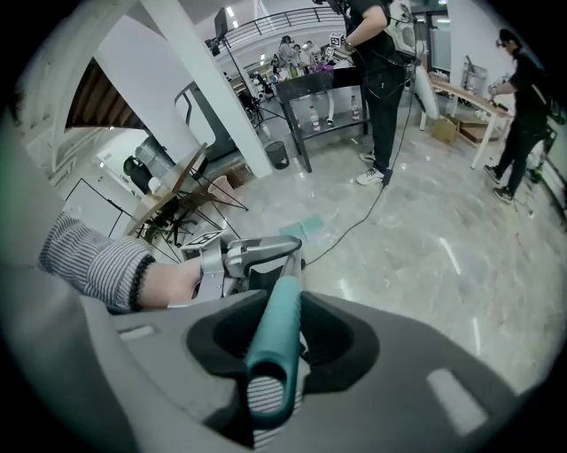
Please compute the straight-line distance between the spot at 211,294 and the spot at 353,107. Measure in cm.
161 centimeters
Please verify whether the lens is less than 73 centimeters from the spot at 353,107. Yes or no?
no
Determine whether the spot at 211,292 is positioned at a distance of less than 20 centimeters from the camera. Yes or no?
yes
Looking at this photo, what's the depth of the spot at 236,231 (cm)?
126 centimeters
What's the range from the camera to the spot at 211,294 (cm)?
12 centimeters
Compare the depth of the spot at 183,275 and the spot at 224,169. Which is farther?
the spot at 224,169
